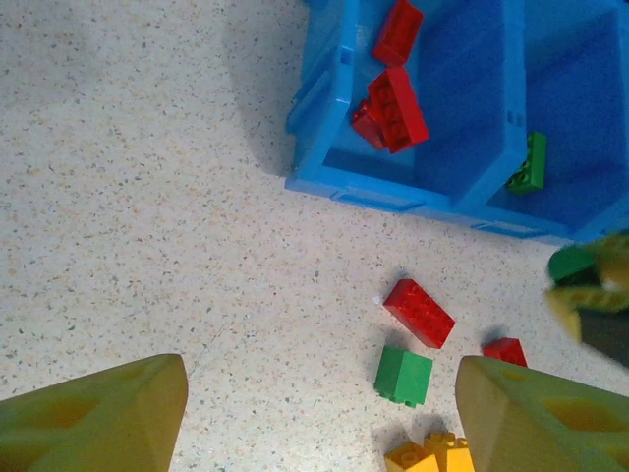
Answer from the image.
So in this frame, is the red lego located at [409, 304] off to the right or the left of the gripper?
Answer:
right
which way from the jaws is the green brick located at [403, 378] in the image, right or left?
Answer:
right
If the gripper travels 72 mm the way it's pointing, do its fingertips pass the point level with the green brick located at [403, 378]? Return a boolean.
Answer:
false
